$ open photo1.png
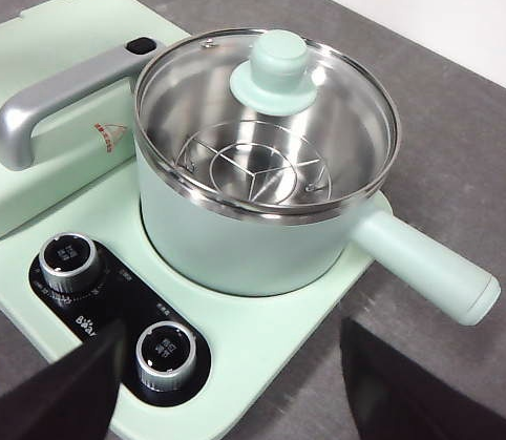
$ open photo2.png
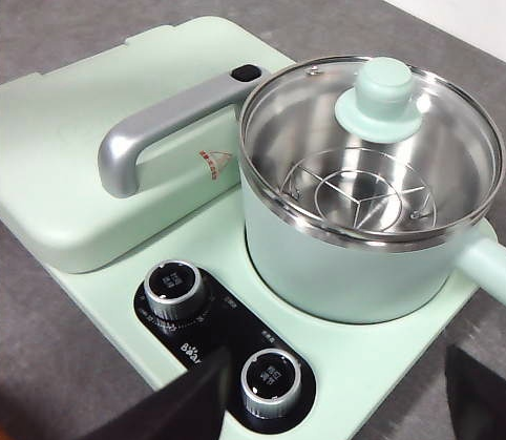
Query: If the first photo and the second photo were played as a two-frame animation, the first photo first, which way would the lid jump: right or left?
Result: Right.
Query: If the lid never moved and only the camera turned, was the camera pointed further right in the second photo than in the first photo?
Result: No.
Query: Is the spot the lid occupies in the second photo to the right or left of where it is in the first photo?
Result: Right.
